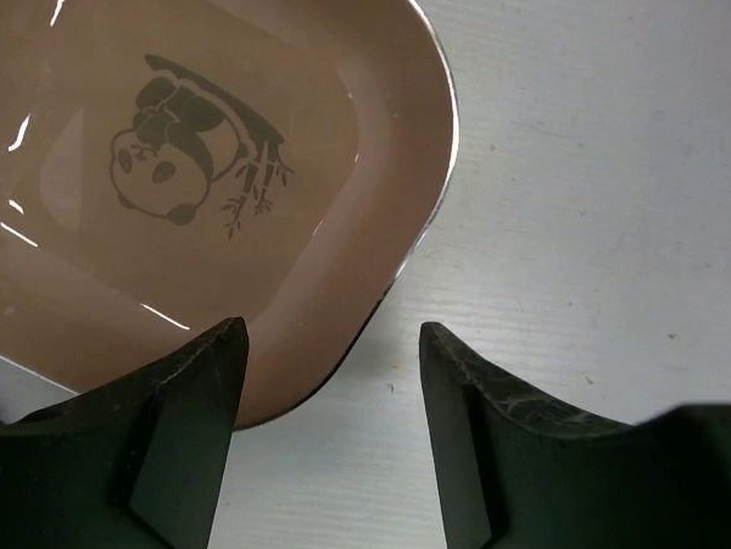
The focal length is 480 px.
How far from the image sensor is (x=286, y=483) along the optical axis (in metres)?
0.19

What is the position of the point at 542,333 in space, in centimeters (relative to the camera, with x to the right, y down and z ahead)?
(6.9, 2.3, 18.8)

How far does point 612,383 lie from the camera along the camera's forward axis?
19.6cm

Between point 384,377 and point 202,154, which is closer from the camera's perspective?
point 202,154

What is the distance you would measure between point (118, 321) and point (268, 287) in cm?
5.1

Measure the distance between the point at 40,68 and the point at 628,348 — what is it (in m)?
0.23

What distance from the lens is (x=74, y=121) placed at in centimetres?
14.9

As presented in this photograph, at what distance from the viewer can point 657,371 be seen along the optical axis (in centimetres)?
19.8

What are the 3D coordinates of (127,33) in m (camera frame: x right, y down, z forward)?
(-0.075, -0.075, 0.146)

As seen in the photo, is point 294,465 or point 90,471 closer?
point 90,471

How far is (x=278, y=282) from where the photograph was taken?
6.68 inches

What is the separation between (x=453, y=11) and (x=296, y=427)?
159 millimetres

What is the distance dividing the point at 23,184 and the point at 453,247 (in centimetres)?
14.5

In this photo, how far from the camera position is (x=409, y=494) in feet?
0.64

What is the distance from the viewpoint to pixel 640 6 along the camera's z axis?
0.17 metres

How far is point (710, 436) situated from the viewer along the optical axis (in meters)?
0.03

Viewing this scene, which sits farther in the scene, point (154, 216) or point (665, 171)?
point (665, 171)
